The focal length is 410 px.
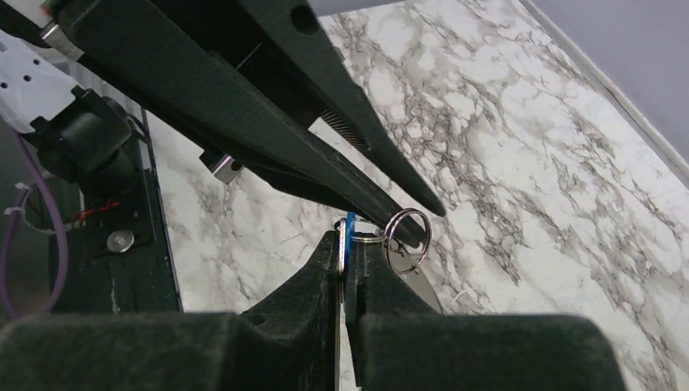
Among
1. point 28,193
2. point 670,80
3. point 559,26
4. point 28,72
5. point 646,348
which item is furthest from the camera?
point 559,26

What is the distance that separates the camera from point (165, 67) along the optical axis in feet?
0.38

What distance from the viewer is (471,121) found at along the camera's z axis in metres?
0.62

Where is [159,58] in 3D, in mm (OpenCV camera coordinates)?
(-50, -37, 113)

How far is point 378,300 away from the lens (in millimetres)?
85

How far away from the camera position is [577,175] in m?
0.57

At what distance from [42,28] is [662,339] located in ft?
2.01

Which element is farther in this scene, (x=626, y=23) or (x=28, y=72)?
(x=626, y=23)

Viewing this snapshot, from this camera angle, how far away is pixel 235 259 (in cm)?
49.9

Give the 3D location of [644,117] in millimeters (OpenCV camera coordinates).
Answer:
(490, -127, 633)

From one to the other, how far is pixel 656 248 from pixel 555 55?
0.37 metres

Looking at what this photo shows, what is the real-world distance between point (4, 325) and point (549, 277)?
61.5 centimetres

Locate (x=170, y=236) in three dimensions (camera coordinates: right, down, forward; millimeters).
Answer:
(-211, 49, 512)

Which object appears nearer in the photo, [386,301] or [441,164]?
[386,301]

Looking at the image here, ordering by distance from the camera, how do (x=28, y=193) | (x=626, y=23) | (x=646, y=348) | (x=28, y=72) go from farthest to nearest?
(x=626, y=23), (x=28, y=193), (x=646, y=348), (x=28, y=72)

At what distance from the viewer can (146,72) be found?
113 mm

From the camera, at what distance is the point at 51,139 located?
0.41 m

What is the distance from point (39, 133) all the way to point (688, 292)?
0.75 meters

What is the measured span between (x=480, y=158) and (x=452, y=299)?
216 mm

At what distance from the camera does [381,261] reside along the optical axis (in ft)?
0.36

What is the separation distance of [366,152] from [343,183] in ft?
0.05

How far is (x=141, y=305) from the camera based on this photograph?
1.538 ft

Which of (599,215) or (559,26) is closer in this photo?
(599,215)
